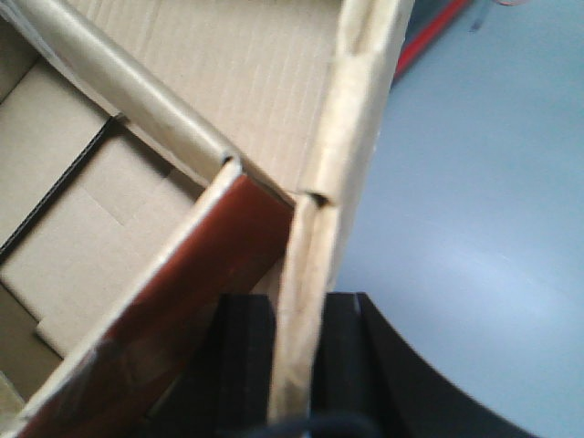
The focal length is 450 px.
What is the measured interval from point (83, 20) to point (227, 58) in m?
0.144

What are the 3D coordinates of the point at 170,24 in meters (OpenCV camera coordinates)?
(-0.081, -0.120, 0.298)

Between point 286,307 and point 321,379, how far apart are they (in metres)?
0.015

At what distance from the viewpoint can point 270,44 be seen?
0.911ft

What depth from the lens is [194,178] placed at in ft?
0.822

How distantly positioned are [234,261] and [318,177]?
7.0 cm

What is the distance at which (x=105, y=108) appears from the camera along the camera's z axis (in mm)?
297

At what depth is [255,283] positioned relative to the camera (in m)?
0.193

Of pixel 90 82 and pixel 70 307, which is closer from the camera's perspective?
pixel 90 82

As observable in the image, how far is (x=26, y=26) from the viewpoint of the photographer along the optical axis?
209mm

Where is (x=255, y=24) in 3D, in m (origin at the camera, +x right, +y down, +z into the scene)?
(-0.024, -0.114, 0.282)

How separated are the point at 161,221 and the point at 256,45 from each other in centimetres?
12.4

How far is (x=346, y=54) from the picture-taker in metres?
0.091

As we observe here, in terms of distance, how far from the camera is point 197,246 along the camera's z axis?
0.398 ft

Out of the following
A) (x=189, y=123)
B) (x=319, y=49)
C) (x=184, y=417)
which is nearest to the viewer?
(x=184, y=417)

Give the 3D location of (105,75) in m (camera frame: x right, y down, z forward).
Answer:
(-0.063, -0.044, 0.152)

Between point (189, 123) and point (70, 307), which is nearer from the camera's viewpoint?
point (189, 123)

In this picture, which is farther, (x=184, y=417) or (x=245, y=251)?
(x=245, y=251)

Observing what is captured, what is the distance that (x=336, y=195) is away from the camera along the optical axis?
0.090 metres

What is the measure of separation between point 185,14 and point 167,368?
0.230m

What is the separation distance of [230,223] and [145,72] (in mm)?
58

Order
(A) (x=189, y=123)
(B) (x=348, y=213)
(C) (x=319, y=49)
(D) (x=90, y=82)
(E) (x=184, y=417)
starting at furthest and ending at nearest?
(C) (x=319, y=49), (D) (x=90, y=82), (A) (x=189, y=123), (B) (x=348, y=213), (E) (x=184, y=417)

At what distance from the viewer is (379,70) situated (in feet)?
0.305
